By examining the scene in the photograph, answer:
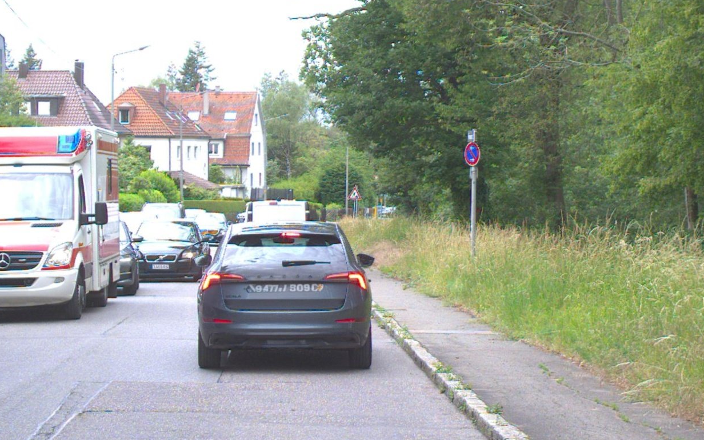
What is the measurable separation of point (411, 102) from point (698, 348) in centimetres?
3952

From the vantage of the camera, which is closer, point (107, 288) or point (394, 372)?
point (394, 372)

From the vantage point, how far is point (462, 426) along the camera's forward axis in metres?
14.4

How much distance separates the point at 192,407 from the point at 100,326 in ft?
35.7

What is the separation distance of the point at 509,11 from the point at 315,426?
95.6ft

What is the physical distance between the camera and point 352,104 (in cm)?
5830

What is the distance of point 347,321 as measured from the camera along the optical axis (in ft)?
59.6

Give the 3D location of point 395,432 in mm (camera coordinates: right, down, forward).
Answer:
(309, 1495, 13895)

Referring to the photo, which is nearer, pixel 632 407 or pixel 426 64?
pixel 632 407

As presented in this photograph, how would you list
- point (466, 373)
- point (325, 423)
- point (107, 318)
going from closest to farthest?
point (325, 423) < point (466, 373) < point (107, 318)

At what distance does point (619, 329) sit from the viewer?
19.0 meters

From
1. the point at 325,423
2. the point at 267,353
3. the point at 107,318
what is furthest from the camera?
the point at 107,318

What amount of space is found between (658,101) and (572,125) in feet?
51.5

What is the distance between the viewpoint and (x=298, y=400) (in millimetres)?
16245

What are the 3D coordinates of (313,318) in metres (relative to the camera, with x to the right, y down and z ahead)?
(-0.36, 0.90, 18.13)

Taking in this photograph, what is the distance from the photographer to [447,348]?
21149 millimetres

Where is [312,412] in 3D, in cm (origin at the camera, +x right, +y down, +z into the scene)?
(-30, 149, 1522)

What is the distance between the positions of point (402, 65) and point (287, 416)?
4181cm

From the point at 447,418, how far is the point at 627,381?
6.51 feet

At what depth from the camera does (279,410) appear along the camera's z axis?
50.8 feet

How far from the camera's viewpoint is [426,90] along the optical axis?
2205 inches

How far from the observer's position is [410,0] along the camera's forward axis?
4905 centimetres

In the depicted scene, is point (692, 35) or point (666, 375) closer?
point (666, 375)
